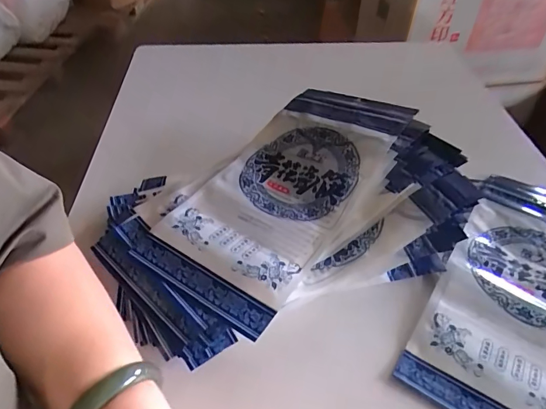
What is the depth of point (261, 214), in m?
0.40
